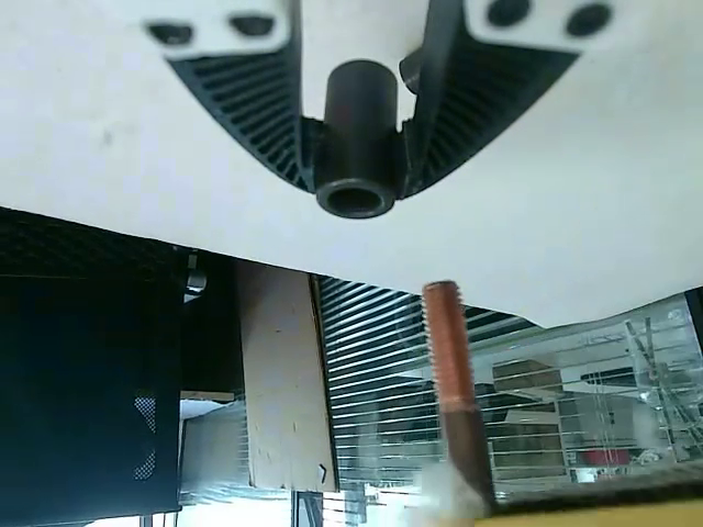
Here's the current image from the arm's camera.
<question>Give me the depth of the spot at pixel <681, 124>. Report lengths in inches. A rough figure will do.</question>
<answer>11 in.</answer>
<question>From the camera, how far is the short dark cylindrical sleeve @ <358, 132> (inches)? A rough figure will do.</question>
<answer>5 in.</answer>
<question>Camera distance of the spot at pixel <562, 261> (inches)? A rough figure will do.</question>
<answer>19 in.</answer>
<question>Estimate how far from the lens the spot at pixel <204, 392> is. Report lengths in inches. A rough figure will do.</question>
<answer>66 in.</answer>
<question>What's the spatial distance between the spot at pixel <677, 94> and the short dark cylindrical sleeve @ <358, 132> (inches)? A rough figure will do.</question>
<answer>9 in.</answer>
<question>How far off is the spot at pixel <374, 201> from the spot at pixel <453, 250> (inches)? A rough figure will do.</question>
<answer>14 in.</answer>
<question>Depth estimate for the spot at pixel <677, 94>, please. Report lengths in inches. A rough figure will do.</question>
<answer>11 in.</answer>
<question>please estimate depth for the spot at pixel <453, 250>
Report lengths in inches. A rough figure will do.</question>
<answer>18 in.</answer>
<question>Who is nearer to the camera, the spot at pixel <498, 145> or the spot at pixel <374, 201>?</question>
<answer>The spot at pixel <374, 201>.</answer>
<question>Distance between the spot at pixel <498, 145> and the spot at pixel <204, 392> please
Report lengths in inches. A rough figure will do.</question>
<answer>62 in.</answer>
